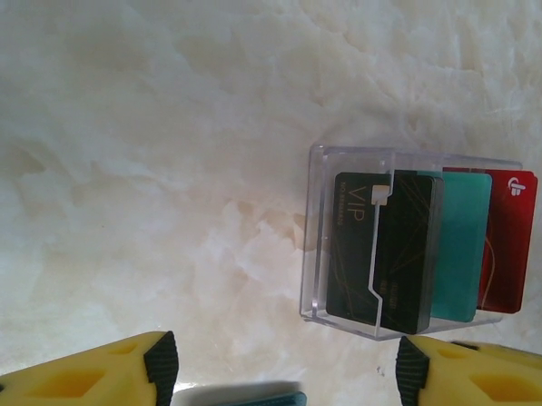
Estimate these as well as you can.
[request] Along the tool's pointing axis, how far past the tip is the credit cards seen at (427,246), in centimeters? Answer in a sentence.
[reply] Ignoring sideways offset, the credit cards seen at (427,246) is ahead of the fingertips along the approach axis by 9.3 cm.
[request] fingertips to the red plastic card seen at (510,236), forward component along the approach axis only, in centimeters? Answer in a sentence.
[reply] The remaining forward travel before the fingers are even with the red plastic card seen at (510,236) is 12.3 cm.
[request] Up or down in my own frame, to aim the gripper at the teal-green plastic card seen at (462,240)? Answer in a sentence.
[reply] In the gripper's frame, the vertical direction toward the teal-green plastic card seen at (462,240) is down.
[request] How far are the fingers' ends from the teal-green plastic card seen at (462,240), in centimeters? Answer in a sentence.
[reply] The teal-green plastic card seen at (462,240) sits 15.0 cm from the gripper's fingertips.
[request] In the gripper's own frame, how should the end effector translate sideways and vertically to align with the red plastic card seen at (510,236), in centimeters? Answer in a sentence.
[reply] Aligning the claw with the red plastic card seen at (510,236) in the end effector's frame takes 13.7 cm right and 3.2 cm down.
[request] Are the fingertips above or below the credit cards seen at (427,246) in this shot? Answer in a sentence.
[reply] In the shot, the fingertips are below the credit cards seen at (427,246).
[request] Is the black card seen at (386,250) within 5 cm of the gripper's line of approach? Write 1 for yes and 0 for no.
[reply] 0
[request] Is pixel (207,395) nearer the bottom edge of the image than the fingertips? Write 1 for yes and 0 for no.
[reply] 1.
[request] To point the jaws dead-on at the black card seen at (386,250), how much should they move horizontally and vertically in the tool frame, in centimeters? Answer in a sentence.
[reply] The alignment correction needed for the black card seen at (386,250) in the tool frame is 5.4 cm right and 2.9 cm down.
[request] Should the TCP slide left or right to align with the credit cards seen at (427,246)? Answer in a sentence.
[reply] In the photo, the credit cards seen at (427,246) is found to the right of the gripper.
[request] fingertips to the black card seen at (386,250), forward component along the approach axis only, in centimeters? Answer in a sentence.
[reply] The forward offset of the black card seen at (386,250) from the gripper's fingertips along the approach axis is 10.0 cm.
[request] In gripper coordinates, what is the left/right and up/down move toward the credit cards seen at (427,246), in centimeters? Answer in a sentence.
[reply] In the tool frame, pointing the fingers straight at the credit cards seen at (427,246) calls for a shift of 7.3 cm right and 2.2 cm down.
